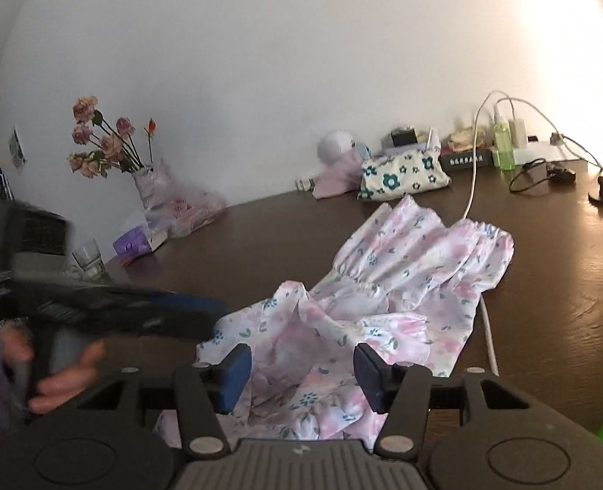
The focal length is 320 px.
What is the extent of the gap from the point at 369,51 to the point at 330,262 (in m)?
0.551

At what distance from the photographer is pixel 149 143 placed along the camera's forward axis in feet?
3.285

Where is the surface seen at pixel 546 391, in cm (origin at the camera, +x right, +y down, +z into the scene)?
(15.3, 8.8, 14.5)

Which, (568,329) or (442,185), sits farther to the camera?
(442,185)

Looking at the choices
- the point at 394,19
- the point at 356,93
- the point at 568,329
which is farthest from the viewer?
the point at 356,93

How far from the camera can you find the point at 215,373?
9.2 cm

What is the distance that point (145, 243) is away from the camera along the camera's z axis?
0.814 m

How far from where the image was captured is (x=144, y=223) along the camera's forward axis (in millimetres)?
854

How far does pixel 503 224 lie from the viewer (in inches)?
13.74

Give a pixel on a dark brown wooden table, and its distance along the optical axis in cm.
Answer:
[564, 290], 21.0 cm

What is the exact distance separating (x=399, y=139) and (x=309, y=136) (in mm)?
248

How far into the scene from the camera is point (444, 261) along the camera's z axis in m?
0.265

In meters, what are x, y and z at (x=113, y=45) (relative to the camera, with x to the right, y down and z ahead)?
(-0.702, -0.768, 0.907)

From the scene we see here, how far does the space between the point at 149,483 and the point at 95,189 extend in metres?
1.615

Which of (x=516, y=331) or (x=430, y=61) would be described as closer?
(x=516, y=331)

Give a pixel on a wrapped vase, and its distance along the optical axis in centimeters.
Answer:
(152,186), 101.6 centimeters

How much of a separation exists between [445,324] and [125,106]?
124.3 cm

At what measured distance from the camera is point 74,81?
106.3 cm

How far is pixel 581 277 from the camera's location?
0.212 meters
